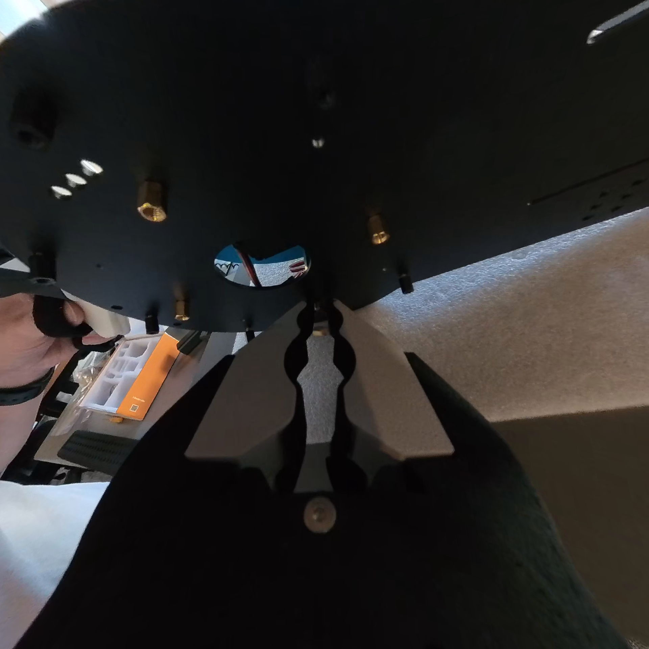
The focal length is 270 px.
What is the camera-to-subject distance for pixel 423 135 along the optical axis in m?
0.071

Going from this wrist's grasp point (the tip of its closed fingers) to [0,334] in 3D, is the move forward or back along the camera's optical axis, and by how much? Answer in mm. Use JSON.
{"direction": "forward", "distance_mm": 36}

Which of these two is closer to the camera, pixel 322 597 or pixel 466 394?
pixel 322 597

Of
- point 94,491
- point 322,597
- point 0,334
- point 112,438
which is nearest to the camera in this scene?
point 322,597

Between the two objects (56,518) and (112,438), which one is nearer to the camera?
(56,518)

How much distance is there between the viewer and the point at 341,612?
4.0cm

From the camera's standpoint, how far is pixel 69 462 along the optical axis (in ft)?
3.166

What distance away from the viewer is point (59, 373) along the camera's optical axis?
155.4 cm

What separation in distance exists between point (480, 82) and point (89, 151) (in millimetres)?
90

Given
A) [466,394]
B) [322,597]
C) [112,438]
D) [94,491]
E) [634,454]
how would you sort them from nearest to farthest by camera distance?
[322,597]
[634,454]
[466,394]
[94,491]
[112,438]

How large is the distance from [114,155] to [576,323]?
6.45 inches

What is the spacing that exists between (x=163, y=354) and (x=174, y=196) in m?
1.039

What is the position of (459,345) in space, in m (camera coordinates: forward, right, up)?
(0.131, 0.065, -0.010)

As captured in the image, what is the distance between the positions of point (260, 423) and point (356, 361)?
3.7 cm

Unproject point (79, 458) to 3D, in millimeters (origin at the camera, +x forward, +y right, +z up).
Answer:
(920, -829, -452)

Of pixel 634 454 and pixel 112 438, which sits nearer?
pixel 634 454

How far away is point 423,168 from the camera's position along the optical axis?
81 millimetres

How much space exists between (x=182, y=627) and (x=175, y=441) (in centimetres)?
3.6

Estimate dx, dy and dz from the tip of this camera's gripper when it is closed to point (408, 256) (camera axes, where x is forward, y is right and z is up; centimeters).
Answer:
(-2.8, 4.0, 1.8)

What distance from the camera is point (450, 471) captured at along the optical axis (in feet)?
0.199

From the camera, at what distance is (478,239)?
122mm

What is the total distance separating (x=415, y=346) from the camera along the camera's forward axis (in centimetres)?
14.2

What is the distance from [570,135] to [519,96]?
0.027 m

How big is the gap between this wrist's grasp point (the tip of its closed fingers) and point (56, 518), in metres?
0.253

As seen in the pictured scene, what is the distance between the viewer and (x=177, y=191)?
0.075 metres

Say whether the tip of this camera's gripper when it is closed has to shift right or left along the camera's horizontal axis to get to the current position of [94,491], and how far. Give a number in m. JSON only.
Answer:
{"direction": "left", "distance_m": 0.200}

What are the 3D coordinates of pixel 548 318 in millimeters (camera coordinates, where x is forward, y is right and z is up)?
(117, 96, 2)
